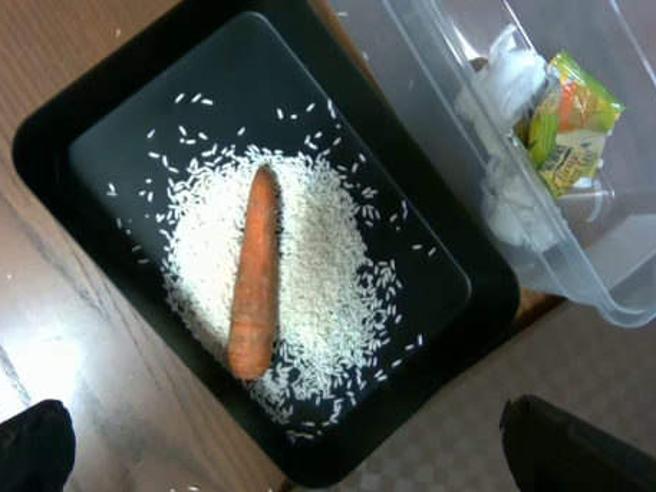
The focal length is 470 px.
### Estimate depth: the black tray at (52, 129). (Unit: millimetres)
Approx. 263 mm.

### How far are the fingers' ends from the yellow-green wrapper at (570, 122)? (Unit: millimetres)
Approx. 276 mm.

### right shift needed to reach the tissue at (511, 201)? (yes/no)
Yes.

### Work out how far the orange-brown sausage at (251, 273) is from the camera's viewpoint. (Unit: millimetres)
Approx. 282 mm.

### Is the tissue at (511, 201) still farther away than 400 mm along the line the tool tip is pointing? (yes/no)
No.

